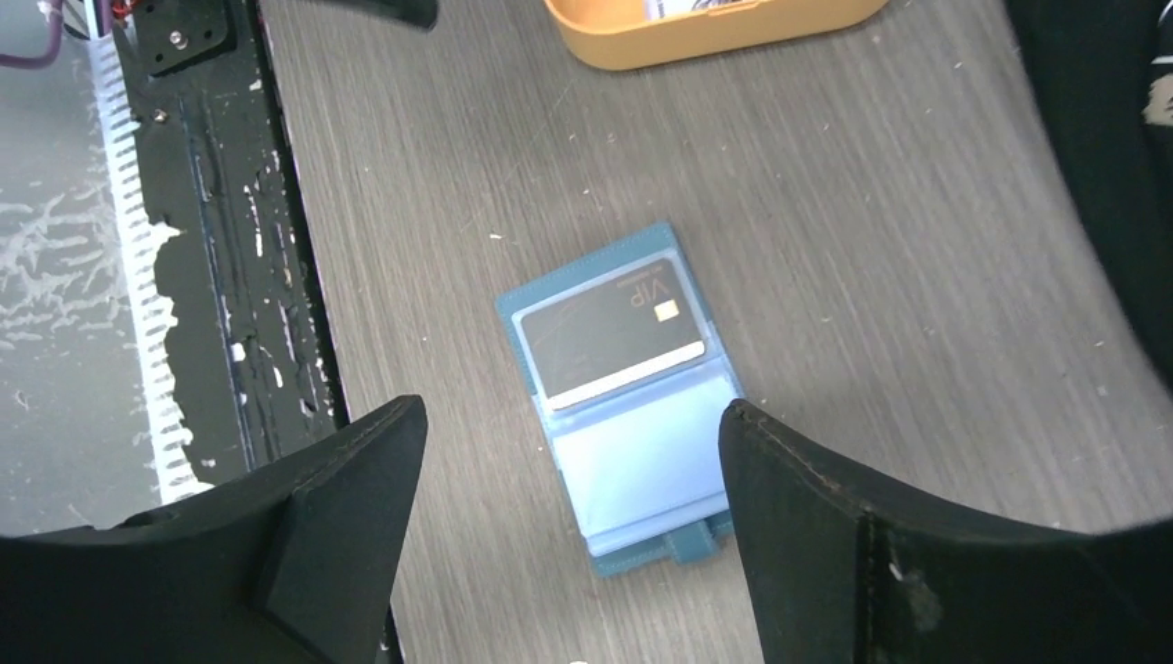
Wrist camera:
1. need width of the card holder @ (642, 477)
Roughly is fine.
I'd say 4 in.
